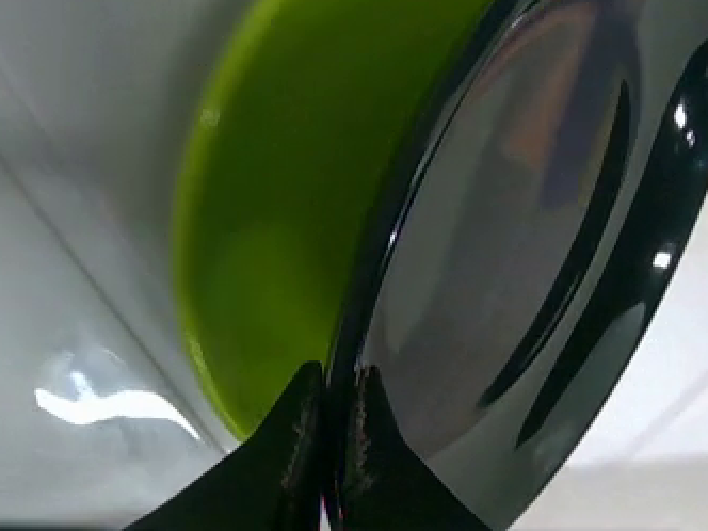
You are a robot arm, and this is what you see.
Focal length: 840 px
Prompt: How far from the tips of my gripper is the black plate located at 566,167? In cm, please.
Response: Approximately 6.7 centimetres.

